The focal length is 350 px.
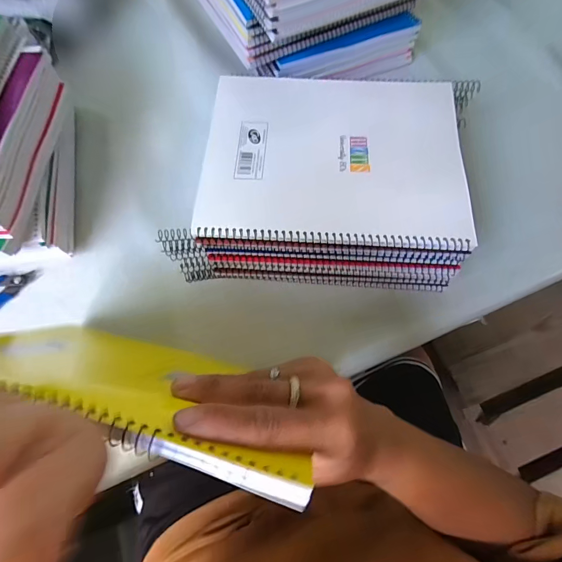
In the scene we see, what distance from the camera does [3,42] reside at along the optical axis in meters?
0.364

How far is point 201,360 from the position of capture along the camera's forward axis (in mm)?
362

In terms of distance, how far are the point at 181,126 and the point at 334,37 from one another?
9.09 inches

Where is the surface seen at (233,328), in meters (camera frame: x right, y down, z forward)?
(-0.051, 0.051, 0.378)

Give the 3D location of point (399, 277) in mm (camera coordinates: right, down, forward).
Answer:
(120, -4, 358)

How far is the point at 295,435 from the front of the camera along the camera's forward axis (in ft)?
0.539

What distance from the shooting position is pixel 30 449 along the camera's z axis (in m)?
0.098

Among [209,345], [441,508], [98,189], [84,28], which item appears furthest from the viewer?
[84,28]

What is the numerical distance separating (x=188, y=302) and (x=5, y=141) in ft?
0.731

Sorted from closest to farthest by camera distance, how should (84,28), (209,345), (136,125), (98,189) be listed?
(209,345) → (98,189) → (136,125) → (84,28)

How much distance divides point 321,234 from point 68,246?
0.920ft

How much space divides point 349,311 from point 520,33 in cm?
57.0

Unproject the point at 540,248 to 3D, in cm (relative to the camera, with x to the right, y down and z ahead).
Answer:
(35.5, -4.4, 48.4)

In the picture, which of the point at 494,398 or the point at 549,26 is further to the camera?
the point at 494,398

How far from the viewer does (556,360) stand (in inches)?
38.93

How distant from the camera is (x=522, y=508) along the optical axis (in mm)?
258

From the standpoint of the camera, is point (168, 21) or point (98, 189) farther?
point (168, 21)

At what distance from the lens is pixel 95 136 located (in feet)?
1.539

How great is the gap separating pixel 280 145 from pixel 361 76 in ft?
0.821

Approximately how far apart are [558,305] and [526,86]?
0.758 metres

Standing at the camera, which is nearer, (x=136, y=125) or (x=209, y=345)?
(x=209, y=345)

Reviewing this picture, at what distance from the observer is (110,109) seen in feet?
1.607

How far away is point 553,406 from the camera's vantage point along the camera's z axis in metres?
0.948
